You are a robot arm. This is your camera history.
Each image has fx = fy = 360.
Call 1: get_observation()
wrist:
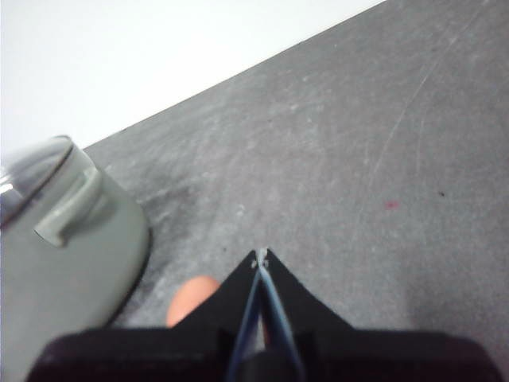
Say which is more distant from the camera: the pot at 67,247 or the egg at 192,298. pot
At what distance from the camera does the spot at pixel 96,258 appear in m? 0.32
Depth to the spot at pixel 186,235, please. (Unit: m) 0.40
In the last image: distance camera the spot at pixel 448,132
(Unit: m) 0.32
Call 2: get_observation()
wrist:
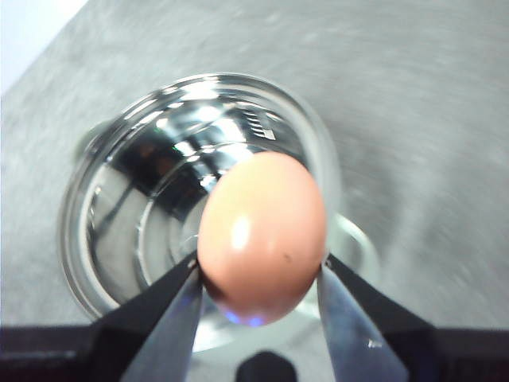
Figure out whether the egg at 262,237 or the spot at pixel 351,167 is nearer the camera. egg at 262,237
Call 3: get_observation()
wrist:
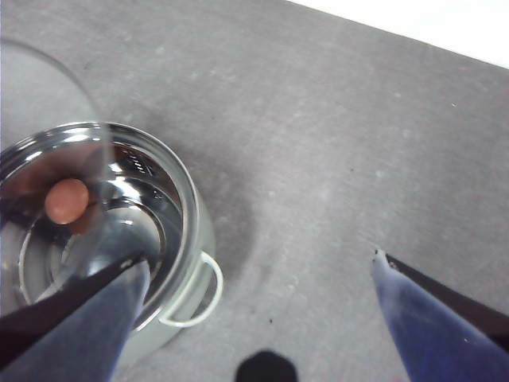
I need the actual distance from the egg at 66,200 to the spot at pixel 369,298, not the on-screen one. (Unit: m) 0.38
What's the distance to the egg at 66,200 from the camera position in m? 0.41
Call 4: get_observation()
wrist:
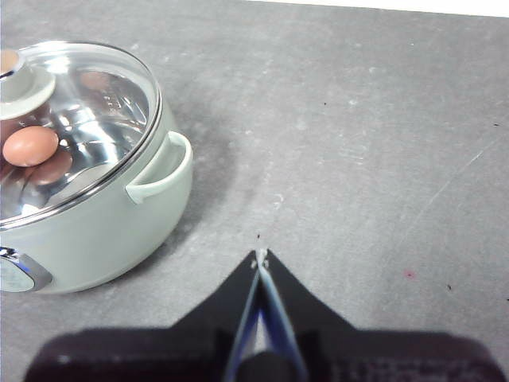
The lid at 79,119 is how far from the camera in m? 0.43
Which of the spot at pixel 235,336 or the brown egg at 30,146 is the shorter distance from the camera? spot at pixel 235,336
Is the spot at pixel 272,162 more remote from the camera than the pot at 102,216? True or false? True
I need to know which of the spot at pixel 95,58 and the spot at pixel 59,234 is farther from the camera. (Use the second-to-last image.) spot at pixel 95,58
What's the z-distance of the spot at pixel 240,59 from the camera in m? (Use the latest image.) 0.60
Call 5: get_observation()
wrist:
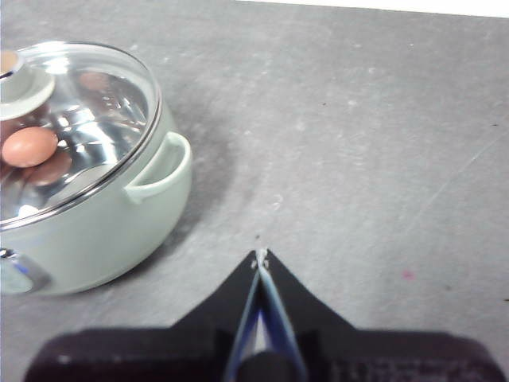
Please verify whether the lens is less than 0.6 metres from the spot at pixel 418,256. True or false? True
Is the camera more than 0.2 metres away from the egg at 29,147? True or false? True
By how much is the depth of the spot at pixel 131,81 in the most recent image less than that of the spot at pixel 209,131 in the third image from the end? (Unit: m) 0.16
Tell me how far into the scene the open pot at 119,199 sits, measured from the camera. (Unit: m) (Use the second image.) 0.36
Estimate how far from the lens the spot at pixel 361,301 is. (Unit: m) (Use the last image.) 0.35
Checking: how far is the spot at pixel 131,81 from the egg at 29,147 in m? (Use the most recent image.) 0.14
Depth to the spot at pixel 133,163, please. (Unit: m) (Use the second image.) 0.37
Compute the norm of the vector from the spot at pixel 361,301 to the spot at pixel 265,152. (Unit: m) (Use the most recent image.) 0.22
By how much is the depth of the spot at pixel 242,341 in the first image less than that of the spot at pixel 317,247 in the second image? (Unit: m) 0.03
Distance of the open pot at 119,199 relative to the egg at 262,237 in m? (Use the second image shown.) 0.30
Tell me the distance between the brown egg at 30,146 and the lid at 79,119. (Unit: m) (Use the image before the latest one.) 0.06
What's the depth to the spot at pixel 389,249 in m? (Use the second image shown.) 0.36
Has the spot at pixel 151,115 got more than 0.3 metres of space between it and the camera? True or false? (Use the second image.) True
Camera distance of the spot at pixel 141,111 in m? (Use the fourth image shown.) 0.40
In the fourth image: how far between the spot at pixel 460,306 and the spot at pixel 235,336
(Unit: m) 0.33
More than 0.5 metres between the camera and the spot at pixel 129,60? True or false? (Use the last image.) False
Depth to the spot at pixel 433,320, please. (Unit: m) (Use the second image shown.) 0.32
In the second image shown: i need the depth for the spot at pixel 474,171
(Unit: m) 0.37
